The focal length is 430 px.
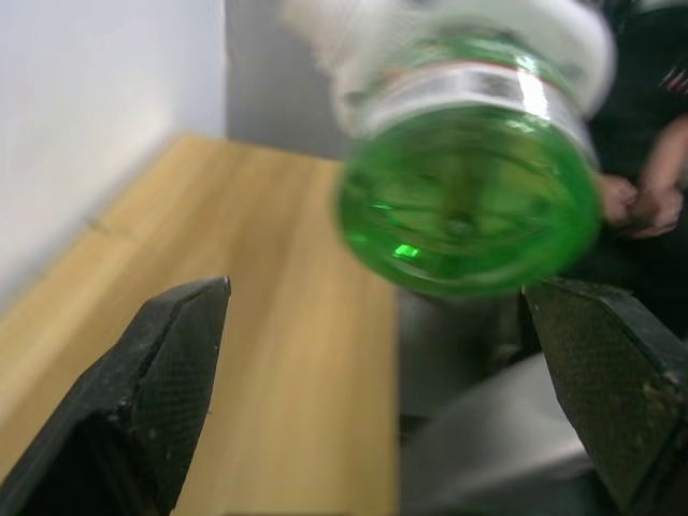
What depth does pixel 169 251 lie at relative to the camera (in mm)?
374

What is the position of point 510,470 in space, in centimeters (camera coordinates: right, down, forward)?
(13.1, 16.9, 33.4)

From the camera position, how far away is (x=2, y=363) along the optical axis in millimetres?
268

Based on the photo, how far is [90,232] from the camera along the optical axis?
38.0cm

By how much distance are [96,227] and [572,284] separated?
16.12 inches

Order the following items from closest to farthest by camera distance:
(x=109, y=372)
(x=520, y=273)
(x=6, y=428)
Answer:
1. (x=109, y=372)
2. (x=520, y=273)
3. (x=6, y=428)

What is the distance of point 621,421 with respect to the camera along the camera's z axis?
67 mm

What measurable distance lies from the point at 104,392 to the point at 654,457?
80 mm

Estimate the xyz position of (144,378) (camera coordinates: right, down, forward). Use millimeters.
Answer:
(-29, 18, 61)

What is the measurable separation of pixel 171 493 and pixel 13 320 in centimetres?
30.6

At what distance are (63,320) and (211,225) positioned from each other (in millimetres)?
154

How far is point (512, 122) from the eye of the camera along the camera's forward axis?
0.07m

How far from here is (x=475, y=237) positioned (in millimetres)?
91

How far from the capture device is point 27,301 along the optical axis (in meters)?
0.31

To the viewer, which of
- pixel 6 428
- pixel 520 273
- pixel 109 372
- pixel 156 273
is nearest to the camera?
pixel 109 372

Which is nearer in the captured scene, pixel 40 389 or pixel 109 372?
pixel 109 372

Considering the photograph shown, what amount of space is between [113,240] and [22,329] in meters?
0.11

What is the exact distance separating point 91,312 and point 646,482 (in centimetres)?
33.8

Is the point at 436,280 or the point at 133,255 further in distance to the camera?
the point at 133,255

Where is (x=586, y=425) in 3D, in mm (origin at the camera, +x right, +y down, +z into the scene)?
(44, 30, 76)

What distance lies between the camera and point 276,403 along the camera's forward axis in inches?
10.73

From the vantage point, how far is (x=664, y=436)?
0.06 metres
